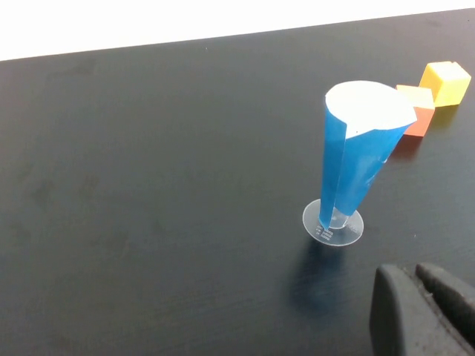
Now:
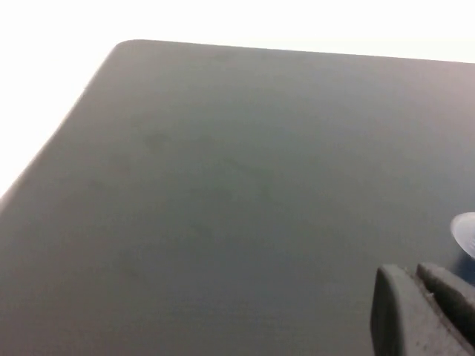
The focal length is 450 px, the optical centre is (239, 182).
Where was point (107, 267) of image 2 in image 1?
[48, 345]
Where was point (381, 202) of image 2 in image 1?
[253, 212]
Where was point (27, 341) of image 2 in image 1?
out of view
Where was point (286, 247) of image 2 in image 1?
[187, 280]
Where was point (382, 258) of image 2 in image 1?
[260, 267]
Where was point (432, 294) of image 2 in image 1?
on the gripper
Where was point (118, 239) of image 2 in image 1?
[48, 315]
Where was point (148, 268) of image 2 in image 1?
[82, 336]
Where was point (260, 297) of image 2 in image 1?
[176, 333]
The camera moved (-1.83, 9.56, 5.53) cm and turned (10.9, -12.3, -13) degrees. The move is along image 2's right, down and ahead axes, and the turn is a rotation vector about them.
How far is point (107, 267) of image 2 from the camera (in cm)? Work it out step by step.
Same point in image 1: (48, 345)
Lens distortion: small
With the camera's turn undone = (48, 345) rotated by (-10.9, 12.3, 13) degrees = (102, 394)
Shift in y = 394 - 267 = 127 px
Pixels from centre = 394 - 182 = 212 px
Depth = (focal length * move down - pixels from centre * move ahead) / shift = (450 * 9.56 - 212 * 5.53) / 127 = (4302 - 1172.36) / 127 = 3129.64 / 127 = 24.6 cm
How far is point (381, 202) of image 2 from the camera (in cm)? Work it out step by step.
Same point in image 1: (253, 212)
Lens distortion: small
With the camera's turn undone = (253, 212) rotated by (-10.9, 12.3, 13) degrees = (336, 316)
Shift in y = 316 - 202 = 114 px
Pixels from centre = 316 - 182 = 134 px
Depth = (focal length * move down - pixels from centre * move ahead) / shift = (450 * 9.56 - 134 * 5.53) / 114 = (4302 - 741.02) / 114 = 3560.98 / 114 = 31.2 cm
